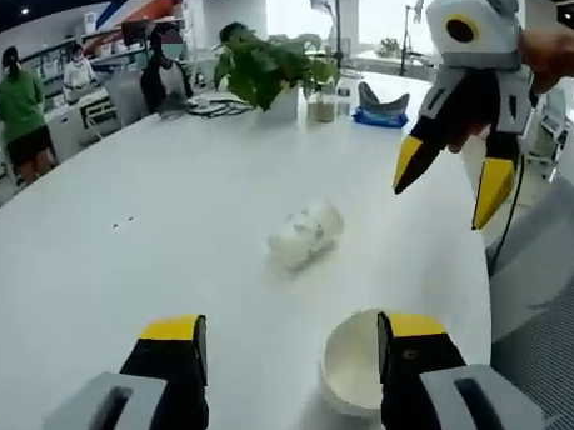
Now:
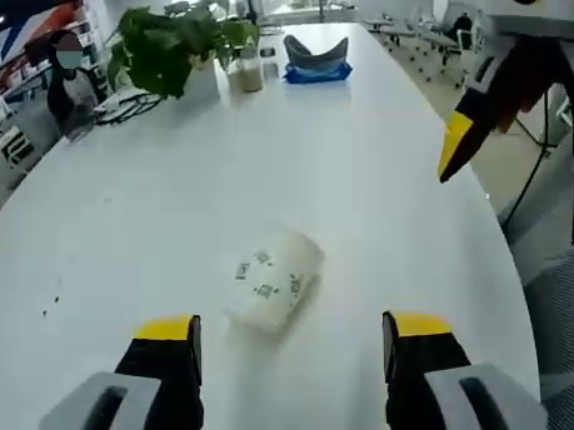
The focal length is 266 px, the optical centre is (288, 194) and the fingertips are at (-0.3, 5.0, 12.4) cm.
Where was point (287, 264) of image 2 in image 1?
[318, 217]
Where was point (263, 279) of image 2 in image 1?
[300, 221]
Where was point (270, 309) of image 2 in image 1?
[299, 241]
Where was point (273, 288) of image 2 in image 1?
[305, 228]
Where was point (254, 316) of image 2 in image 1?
[288, 243]
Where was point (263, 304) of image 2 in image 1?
[296, 239]
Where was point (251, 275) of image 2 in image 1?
[294, 219]
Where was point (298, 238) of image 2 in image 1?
[330, 205]
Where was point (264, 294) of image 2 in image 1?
[298, 230]
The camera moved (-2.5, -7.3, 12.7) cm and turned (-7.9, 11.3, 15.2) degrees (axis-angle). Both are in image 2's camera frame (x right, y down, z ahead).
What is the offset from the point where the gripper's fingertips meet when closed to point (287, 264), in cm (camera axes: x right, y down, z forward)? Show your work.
Match in image 1: (318, 217)
Lens distortion: small
Without the rotation = (318, 217) rotated by (7.9, -11.3, -15.2) degrees = (266, 179)
Shift in y = 179 − 264 = -85 px
Pixels from centre = 179 − 194 = -15 px
Depth = (focal length × move down − pixels from centre × move ahead) / shift = (266 × (-7.3) − (-15) × 12.7) / (-85) = (-1941.8 − (-190.5)) / (-85) = -1751.3 / (-85) = 20.6 cm
Right of the camera ≈ -0.1 cm
Down from the camera ≈ 5.6 cm
Offset = (right, down, depth) − fingertips = (-0.1, 5.6, 20.6) − (-0.3, 5.0, 12.4) = (0.2, 0.6, 8.2) cm
Between the fingers? no
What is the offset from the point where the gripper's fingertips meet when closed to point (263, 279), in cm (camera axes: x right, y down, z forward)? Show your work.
Match in image 1: (300, 221)
Lens distortion: small
Without the rotation = (300, 221) rotated by (7.9, -11.3, -15.2) degrees = (250, 187)
Shift in y = 187 − 279 = -92 px
Pixels from centre = 187 − 194 = -7 px
Depth = (focal length × move down − pixels from centre × move ahead) / shift = (266 × (-7.3) − (-7) × 12.7) / (-92) = (-1941.8 − (-88.9)) / (-92) = -1852.9 / (-92) = 20.1 cm
Right of the camera ≈ -2.0 cm
Down from the camera ≈ 6.7 cm
Offset = (right, down, depth) − fingertips = (-2.0, 6.7, 20.1) − (-0.3, 5.0, 12.4) = (-1.7, 1.7, 7.7) cm
Between the fingers? no
